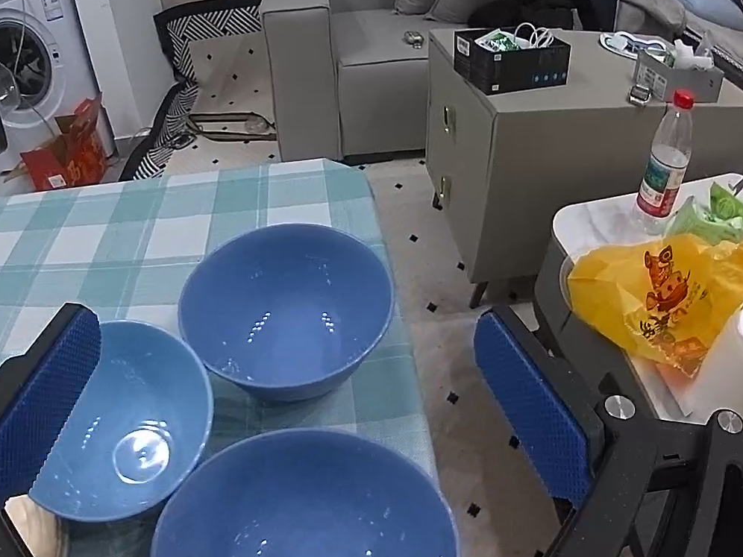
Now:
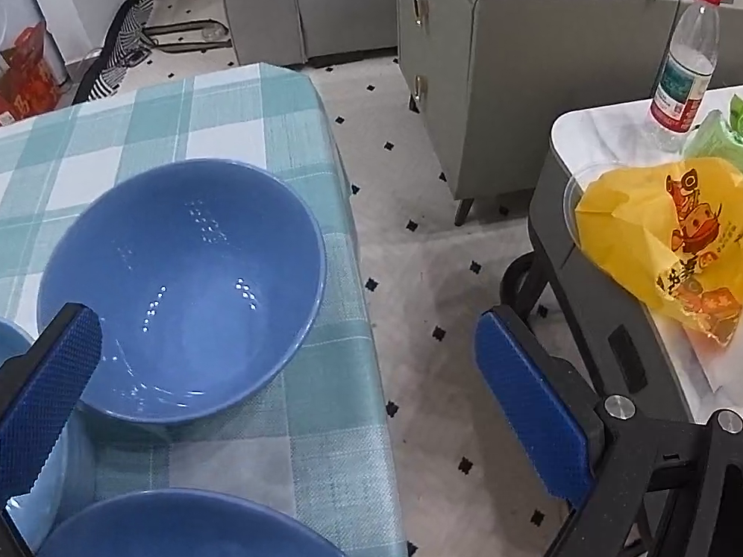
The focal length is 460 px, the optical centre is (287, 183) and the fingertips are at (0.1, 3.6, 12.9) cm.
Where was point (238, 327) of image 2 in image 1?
[316, 347]
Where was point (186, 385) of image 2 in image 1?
[273, 381]
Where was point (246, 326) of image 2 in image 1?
[323, 346]
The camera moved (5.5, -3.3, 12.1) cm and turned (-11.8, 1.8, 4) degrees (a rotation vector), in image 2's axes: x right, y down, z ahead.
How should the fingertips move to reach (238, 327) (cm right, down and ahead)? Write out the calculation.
Match in image 1: (316, 347)
Lens distortion: small
Corrected for the turn = (316, 347) rotated by (11.8, -1.8, -4) degrees = (308, 244)
Disparity in y = 244 - 327 = -83 px
Pixels from centre = 244 - 183 = 61 px
Depth = (focal length · move down - pixels from centre · move ahead) / disparity = (460 · (-3.3) - 61 · 12.1) / (-83) = (-1518 - 738.1) / (-83) = -2256.1 / (-83) = 27.2 cm
Right of the camera ≈ -3.0 cm
Down from the camera ≈ 8.9 cm
Offset = (right, down, depth) - fingertips = (-3.0, 8.9, 27.2) - (0.1, 3.6, 12.9) = (-3.1, 5.3, 14.3) cm
Between the fingers? no
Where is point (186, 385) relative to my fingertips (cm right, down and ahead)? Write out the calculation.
Match in image 1: (273, 381)
Lens distortion: noticeable, but triangulation still works here
Corrected for the turn = (273, 381) rotated by (11.8, -1.8, -4) degrees = (270, 278)
Disparity in y = 278 - 385 = -107 px
Pixels from centre = 278 - 183 = 95 px
Depth = (focal length · move down - pixels from centre · move ahead) / disparity = (460 · (-3.3) - 95 · 12.1) / (-107) = (-1518 - 1149.5) / (-107) = -2667.5 / (-107) = 24.9 cm
Right of the camera ≈ -6.0 cm
Down from the camera ≈ 12.0 cm
Offset = (right, down, depth) - fingertips = (-6.0, 12.0, 24.9) - (0.1, 3.6, 12.9) = (-6.1, 8.4, 12.0) cm
Between the fingers? no
